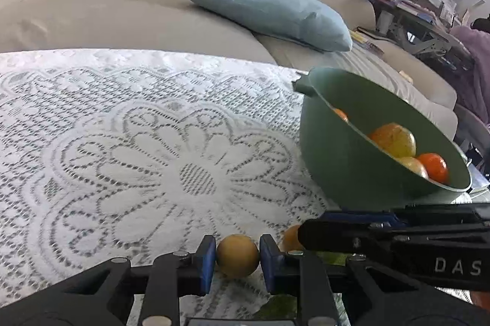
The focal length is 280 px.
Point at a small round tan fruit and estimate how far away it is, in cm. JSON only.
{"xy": [238, 257], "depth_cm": 14.0}
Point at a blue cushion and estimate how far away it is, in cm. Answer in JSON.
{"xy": [273, 10], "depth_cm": 61.2}
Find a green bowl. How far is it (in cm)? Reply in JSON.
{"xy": [355, 173], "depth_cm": 19.9}
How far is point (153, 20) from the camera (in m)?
0.497
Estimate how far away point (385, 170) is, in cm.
17.9
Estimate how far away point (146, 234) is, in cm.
17.2
